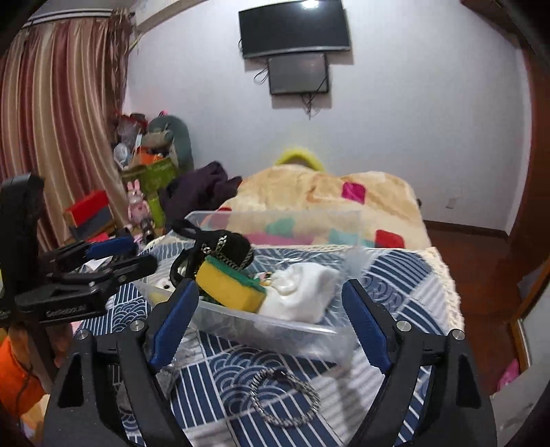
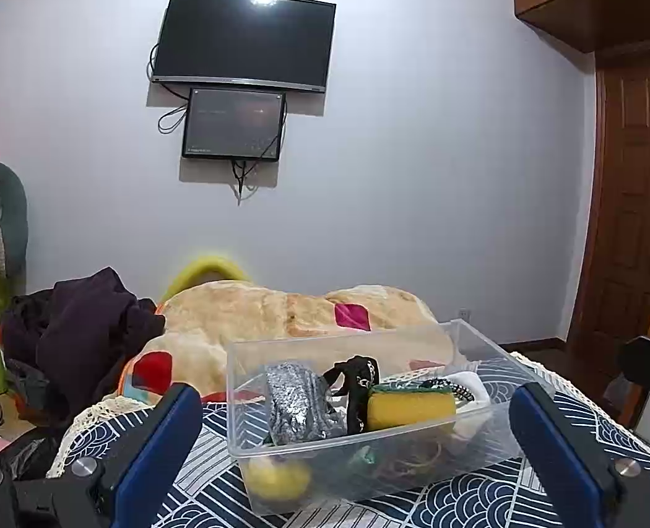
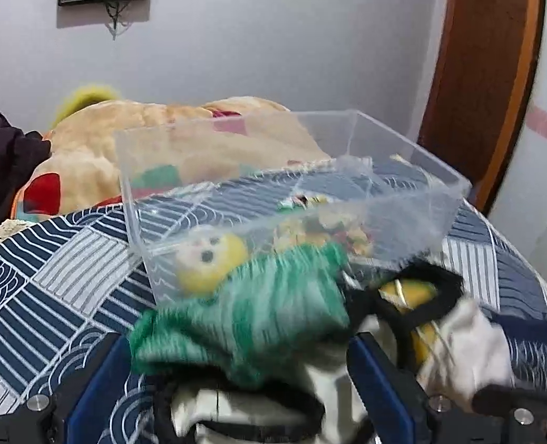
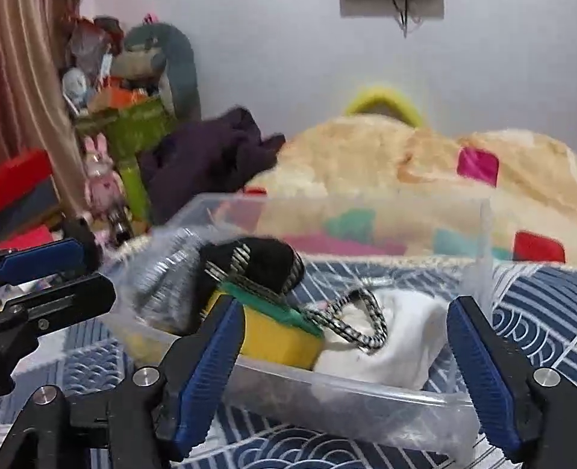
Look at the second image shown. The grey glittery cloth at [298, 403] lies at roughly 0.8 ft from the camera.
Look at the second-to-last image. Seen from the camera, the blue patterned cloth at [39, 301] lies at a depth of 0.6 ft.
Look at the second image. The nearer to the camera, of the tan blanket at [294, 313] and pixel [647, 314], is the tan blanket at [294, 313].
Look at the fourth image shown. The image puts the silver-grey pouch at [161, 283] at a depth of 0.8 ft.
